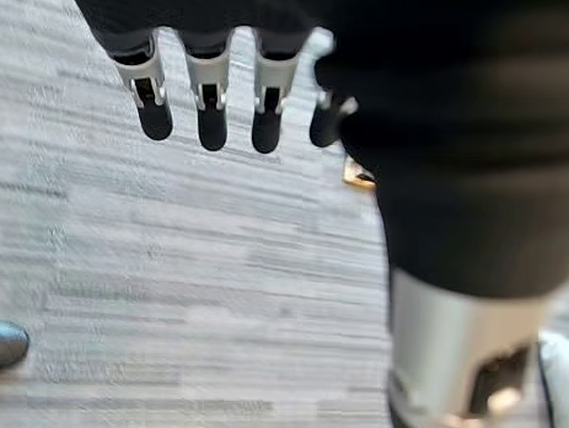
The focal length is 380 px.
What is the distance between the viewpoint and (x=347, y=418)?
2.301 feet

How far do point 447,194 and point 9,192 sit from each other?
637mm

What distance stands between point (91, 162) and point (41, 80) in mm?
146

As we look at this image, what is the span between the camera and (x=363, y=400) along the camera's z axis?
0.72 metres

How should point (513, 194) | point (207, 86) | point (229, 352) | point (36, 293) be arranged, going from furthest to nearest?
point (229, 352)
point (36, 293)
point (207, 86)
point (513, 194)

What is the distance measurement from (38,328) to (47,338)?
1.8 cm

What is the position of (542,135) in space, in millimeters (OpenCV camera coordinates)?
(31, -9, 47)

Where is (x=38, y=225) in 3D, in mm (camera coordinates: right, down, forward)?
(-355, 17, 544)

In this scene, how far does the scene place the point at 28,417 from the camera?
0.51 metres

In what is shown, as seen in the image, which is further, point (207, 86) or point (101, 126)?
point (101, 126)

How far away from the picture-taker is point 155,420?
57.0cm

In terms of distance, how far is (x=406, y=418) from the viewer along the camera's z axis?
0.08 meters

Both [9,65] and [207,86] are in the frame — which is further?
[9,65]

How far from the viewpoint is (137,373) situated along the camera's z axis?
22.38 inches

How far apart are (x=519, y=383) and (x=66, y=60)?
0.71m

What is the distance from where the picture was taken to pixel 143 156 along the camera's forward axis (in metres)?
0.62

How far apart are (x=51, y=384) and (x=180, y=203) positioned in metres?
0.31

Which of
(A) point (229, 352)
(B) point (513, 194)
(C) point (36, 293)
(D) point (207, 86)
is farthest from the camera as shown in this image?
(A) point (229, 352)

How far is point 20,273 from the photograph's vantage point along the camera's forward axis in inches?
20.72

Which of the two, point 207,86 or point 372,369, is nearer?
point 207,86

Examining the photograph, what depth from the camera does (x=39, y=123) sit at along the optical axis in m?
0.56

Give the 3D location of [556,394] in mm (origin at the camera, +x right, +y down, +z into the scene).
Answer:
(639, 425, 937)

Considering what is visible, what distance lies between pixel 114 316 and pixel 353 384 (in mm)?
437
